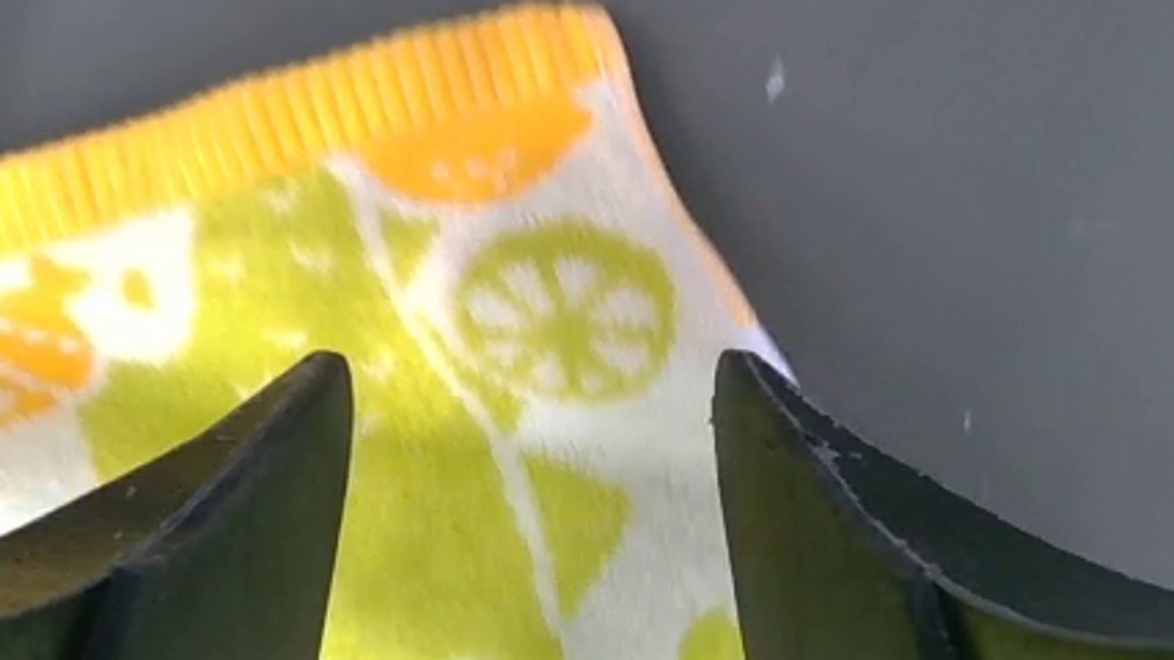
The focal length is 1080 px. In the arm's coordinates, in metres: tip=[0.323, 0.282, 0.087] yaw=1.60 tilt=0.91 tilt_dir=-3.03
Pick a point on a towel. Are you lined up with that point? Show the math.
Towel: at (438, 204)
Spot straight below the gripper: (561, 347)
Error right in the image: about -0.023 m
Error up in the image: about 0.027 m
Image right, in the arm's axes = (cos(yaw), sin(yaw)) = (cos(1.60), sin(1.60)) = (-0.029, 1.000)
Image up, in the arm's axes = (-sin(yaw), cos(yaw)) = (-1.000, -0.029)
Move = error right * image right + error up * image up = -0.023 * (-0.029, 1.000) + 0.027 * (-1.000, -0.029) = (-0.026, -0.024) m
New position = tip + move = (0.323, 0.282) + (-0.026, -0.024) = (0.297, 0.258) m
Distance to move = sqrt((-0.026)^2 + (-0.024)^2) = 0.035 m
Lined up (within 0.02 m)? 0.035 >= 0.02, so no
